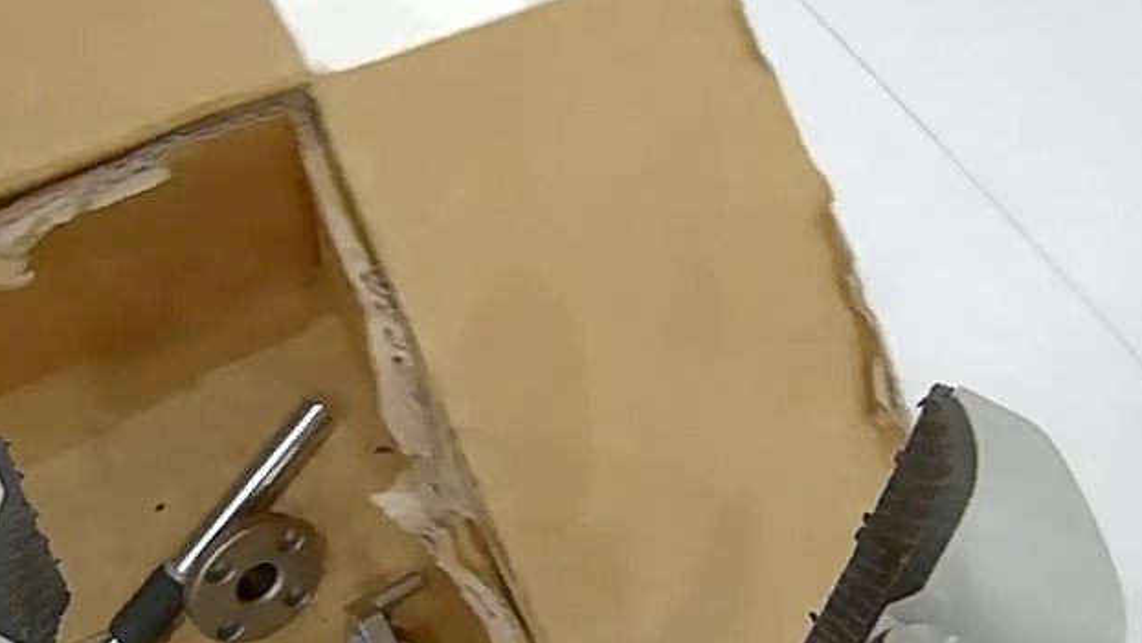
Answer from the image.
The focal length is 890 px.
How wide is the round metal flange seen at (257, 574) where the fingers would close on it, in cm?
~6 centimetres
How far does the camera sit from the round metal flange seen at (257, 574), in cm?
~35 centimetres
